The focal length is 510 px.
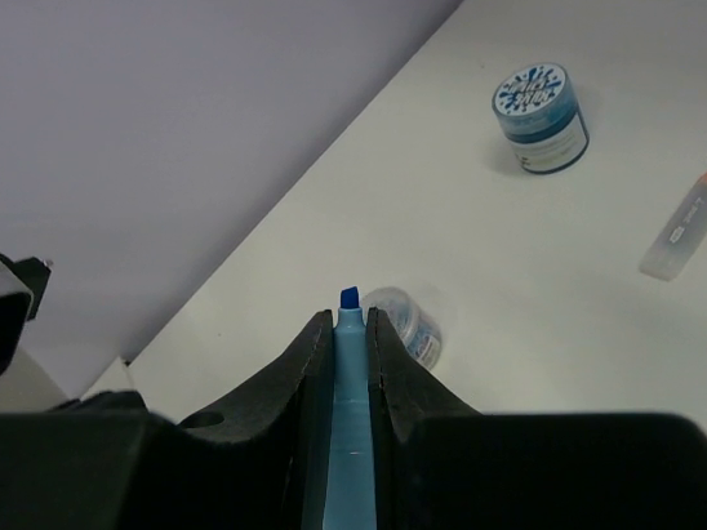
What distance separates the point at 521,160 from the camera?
44.1 cm

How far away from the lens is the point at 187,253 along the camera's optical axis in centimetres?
66.6

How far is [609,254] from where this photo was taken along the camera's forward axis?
36.6cm

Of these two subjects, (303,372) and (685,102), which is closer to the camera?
(303,372)

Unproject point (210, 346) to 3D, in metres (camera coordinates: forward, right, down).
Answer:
(0.579, -0.160, 0.091)

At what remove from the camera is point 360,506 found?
14.0 cm

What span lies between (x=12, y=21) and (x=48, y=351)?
36.9 centimetres

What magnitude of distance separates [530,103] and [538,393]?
224 millimetres

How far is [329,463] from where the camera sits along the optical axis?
0.407ft

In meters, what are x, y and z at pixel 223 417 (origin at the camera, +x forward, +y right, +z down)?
(0.077, -0.019, 0.023)

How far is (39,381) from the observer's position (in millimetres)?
185

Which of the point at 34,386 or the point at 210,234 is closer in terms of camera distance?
the point at 34,386

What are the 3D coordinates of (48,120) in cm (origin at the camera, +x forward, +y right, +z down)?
(52.6, -31.3, -14.8)

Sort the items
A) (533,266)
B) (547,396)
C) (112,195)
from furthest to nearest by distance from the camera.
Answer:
1. (112,195)
2. (533,266)
3. (547,396)

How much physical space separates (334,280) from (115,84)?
12.35 inches

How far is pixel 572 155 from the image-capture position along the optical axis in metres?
0.424

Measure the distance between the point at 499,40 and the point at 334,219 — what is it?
289mm

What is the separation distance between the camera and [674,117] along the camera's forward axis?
398 millimetres

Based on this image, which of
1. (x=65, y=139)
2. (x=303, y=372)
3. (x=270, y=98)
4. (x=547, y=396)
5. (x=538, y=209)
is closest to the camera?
(x=303, y=372)

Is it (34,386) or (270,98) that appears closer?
(34,386)

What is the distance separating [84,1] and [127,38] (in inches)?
1.85

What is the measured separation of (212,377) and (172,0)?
401 mm

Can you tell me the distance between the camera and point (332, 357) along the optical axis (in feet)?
0.425
